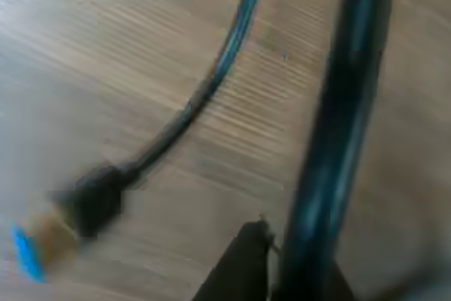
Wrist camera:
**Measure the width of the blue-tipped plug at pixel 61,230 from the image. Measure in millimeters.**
27 mm

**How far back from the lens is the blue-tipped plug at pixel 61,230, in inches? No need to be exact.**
8 in

